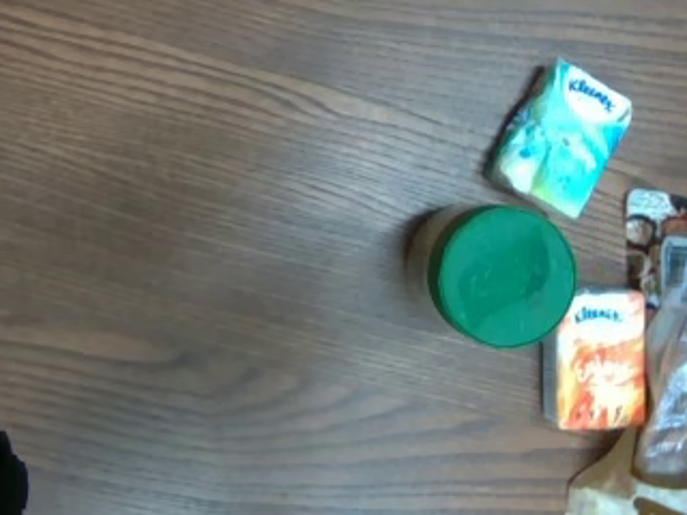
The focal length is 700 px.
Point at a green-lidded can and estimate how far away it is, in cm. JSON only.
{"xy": [494, 269], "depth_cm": 31.5}
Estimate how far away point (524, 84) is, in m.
0.40
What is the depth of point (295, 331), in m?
0.39
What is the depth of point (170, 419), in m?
0.39
